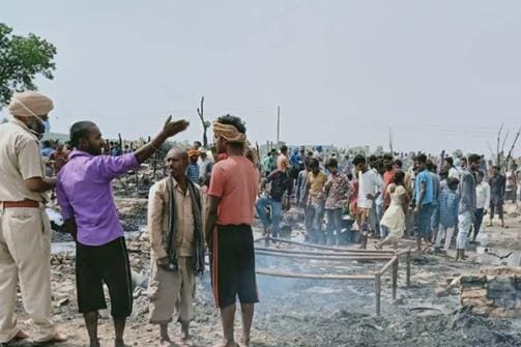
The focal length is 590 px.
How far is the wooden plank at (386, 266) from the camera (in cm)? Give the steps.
Opposite edges: (376, 274), (395, 256)
Physical size ≈ 31.3 cm
Size in pixels = √((395 − 376)² + (274 − 256)²) = 26 px
Depth = focal length × physical size / size in pixels = 590 × 31.3 / 26 = 710.3 cm
